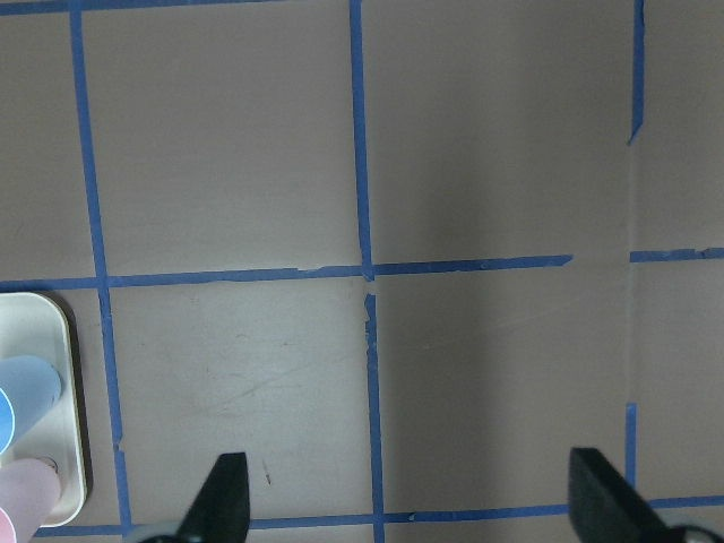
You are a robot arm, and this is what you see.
to reach the cup located at <28, 379> do the jaws go right?
nope

Along the gripper's pointing direction, how far is the fingertip plane from the cup located at <28, 379>?
Roughly 26.7cm ahead of the tips.

